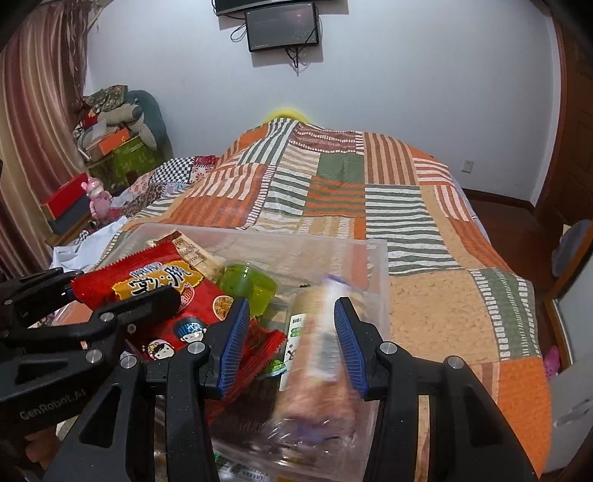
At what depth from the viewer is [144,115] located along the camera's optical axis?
1.20 metres

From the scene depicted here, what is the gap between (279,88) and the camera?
46.76 inches

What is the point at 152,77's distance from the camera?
44.38 inches

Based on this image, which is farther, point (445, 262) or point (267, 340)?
point (445, 262)

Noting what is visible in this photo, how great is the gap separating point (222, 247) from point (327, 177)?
1.182 feet

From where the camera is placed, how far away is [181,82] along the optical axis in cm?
117.1

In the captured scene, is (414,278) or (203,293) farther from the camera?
(414,278)

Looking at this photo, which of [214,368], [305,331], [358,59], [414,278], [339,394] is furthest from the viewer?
[358,59]

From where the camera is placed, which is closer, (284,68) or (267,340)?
(267,340)

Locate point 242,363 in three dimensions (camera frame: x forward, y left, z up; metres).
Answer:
(0.119, 0.031, -0.070)

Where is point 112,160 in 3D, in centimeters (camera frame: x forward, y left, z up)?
(108.4, 117.2, 52.8)

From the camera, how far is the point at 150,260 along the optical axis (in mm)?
139

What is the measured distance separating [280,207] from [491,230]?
1.48 meters

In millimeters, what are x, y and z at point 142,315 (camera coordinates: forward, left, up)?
(89, 73, -35)

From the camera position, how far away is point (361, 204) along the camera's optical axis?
1.440ft

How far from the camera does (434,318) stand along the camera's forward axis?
0.18 meters

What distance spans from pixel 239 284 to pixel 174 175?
906 millimetres

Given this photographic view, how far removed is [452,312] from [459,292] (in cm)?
3.0

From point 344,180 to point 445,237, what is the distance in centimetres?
25.9

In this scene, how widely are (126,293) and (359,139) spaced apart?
64.6 cm

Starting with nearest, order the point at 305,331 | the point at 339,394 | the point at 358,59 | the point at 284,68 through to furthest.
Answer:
the point at 339,394 < the point at 305,331 < the point at 358,59 < the point at 284,68

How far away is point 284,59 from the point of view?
105.9cm

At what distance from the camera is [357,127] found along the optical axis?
129.5cm
